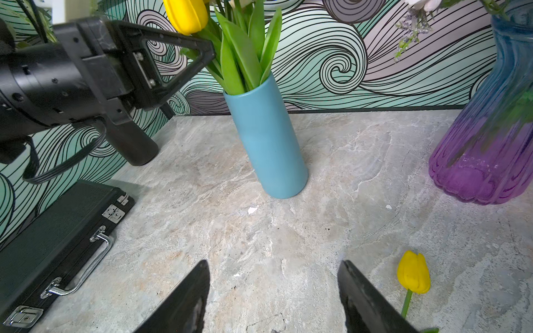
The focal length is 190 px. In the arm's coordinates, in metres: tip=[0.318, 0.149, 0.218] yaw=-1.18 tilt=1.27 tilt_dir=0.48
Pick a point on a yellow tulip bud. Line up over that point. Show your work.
Yellow tulip bud: at (187, 15)
Spot straight below the gripper: (316, 331)
Error right in the picture ≈ -0.057 m
Error up in the picture ≈ 0.177 m
Picture right, in the arm's axes = (cos(yaw), sin(yaw)) = (cos(-1.18), sin(-1.18)) = (0.381, -0.925)
Picture up, in the arm's axes = (-sin(yaw), cos(yaw)) = (0.925, 0.381)
Move = error right · picture right + error up · picture up = -0.057 · (0.381, -0.925) + 0.177 · (0.925, 0.381) = (0.142, 0.120) m
New position = tip + move = (0.318, 0.149) + (0.142, 0.120) = (0.460, 0.269) m
Length of the move = √(0.142² + 0.120²) = 0.186 m
Lined up to begin with (within 0.02 m)? 0.186 ≥ 0.02, so no
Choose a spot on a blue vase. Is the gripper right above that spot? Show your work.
Blue vase: at (258, 110)
Spot straight below the gripper: (316, 331)
Error right in the picture ≈ -0.027 m
Error up in the picture ≈ 0.199 m
Picture right, in the arm's axes = (cos(yaw), sin(yaw)) = (cos(-1.18), sin(-1.18)) = (0.381, -0.925)
Picture up, in the arm's axes = (-sin(yaw), cos(yaw)) = (0.925, 0.381)
Move = error right · picture right + error up · picture up = -0.027 · (0.381, -0.925) + 0.199 · (0.925, 0.381) = (0.174, 0.101) m
New position = tip + move = (0.318, 0.149) + (0.174, 0.101) = (0.492, 0.250) m
Length of the move = √(0.174² + 0.101²) = 0.201 m
Lined up (within 0.02 m)? 0.201 ≥ 0.02, so no
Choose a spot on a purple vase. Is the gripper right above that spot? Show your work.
Purple vase: at (482, 157)
Spot straight below the gripper: (316, 331)
Error right in the picture ≈ 0.246 m
Error up in the picture ≈ 0.151 m
Picture right, in the arm's axes = (cos(yaw), sin(yaw)) = (cos(-1.18), sin(-1.18)) = (0.381, -0.925)
Picture up, in the arm's axes = (-sin(yaw), cos(yaw)) = (0.925, 0.381)
Move = error right · picture right + error up · picture up = 0.246 · (0.381, -0.925) + 0.151 · (0.925, 0.381) = (0.233, -0.170) m
New position = tip + move = (0.318, 0.149) + (0.233, -0.170) = (0.551, -0.021) m
Length of the move = √(0.233² + (-0.170)²) = 0.288 m
Lined up (within 0.02 m)? 0.288 ≥ 0.02, so no
